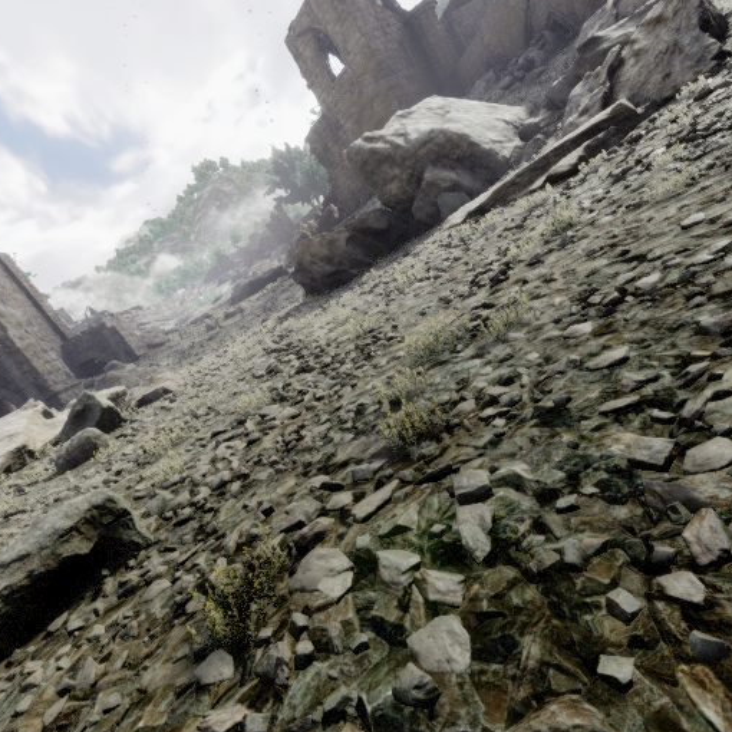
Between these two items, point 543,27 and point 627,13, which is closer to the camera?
point 627,13

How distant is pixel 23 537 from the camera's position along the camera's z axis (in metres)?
2.50

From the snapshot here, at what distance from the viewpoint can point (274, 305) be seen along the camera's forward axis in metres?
23.0

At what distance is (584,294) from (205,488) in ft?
9.00

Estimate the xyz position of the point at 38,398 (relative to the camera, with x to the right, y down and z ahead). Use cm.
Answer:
(-1388, 137, 1876)

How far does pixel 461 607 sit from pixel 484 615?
0.24 ft

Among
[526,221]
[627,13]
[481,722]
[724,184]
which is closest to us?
[481,722]

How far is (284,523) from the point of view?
2078 millimetres

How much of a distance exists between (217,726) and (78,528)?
1803 millimetres

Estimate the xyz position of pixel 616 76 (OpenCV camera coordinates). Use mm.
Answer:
(4997, -5785, 9621)

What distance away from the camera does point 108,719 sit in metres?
1.47

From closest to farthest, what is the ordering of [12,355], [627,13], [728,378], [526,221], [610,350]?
[728,378], [610,350], [526,221], [627,13], [12,355]

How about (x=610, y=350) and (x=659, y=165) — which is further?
(x=659, y=165)

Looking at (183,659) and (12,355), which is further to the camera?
(12,355)

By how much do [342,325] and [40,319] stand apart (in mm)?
28117

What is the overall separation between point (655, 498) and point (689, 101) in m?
7.99

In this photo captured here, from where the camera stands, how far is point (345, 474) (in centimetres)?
231

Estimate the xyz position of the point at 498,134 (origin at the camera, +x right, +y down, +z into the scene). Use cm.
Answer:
(397, -697, 1425)

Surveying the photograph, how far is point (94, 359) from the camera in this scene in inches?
1159

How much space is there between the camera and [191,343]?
2534 centimetres

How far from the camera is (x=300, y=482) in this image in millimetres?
2482

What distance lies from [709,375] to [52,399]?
2276cm

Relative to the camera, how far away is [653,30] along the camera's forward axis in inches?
350
